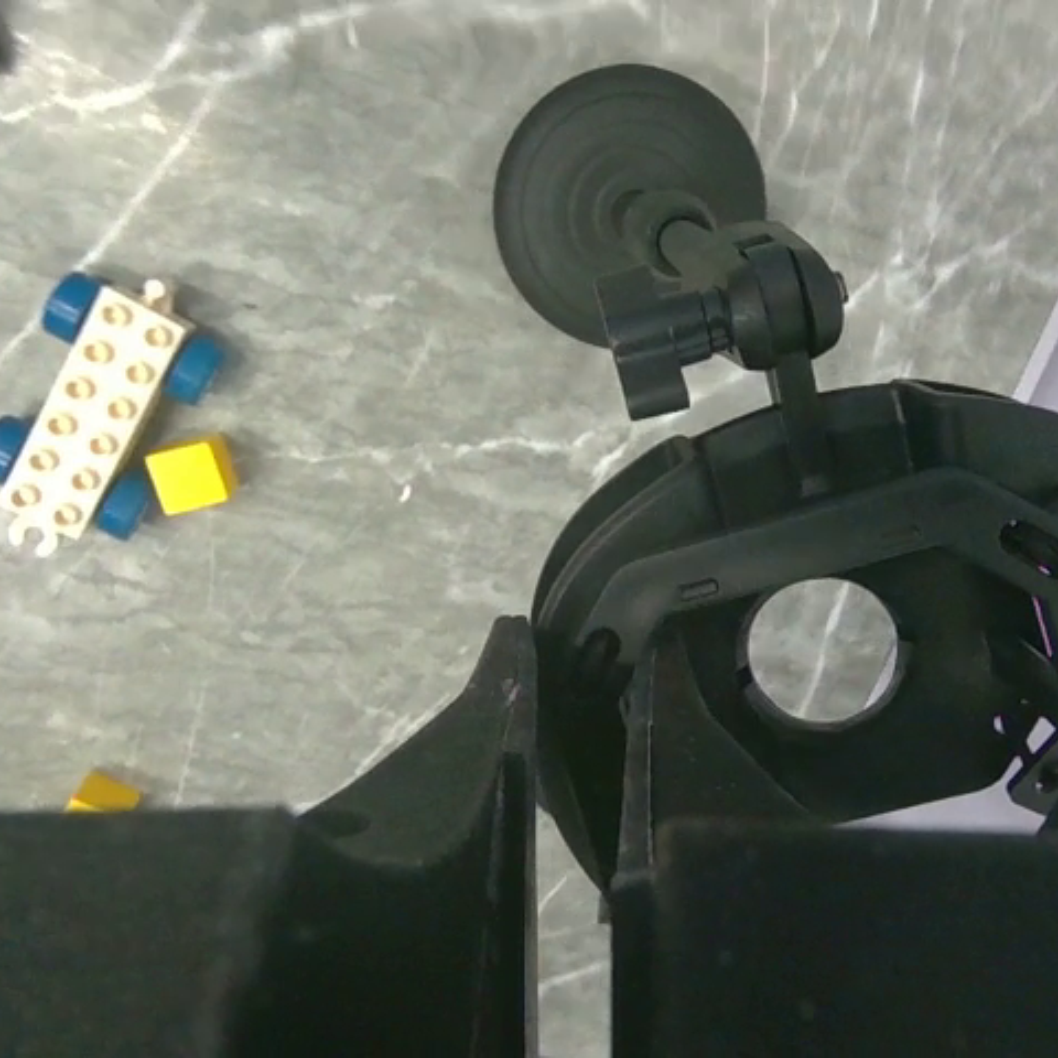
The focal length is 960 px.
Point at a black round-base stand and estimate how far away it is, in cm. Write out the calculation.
Position in the image: (629, 173)
Endpoints: (510, 274), (719, 101)
Span in pixels = √((719 - 510)² + (274 - 101)²) = 271 px
Physical span ≈ 11.3 cm
Distance from the camera = focal length × physical span / span in pixels = 960 × 11.3 / 271 = 40.0 cm
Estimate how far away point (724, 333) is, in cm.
14.0
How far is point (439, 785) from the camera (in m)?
0.083
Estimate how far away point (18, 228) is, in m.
0.369
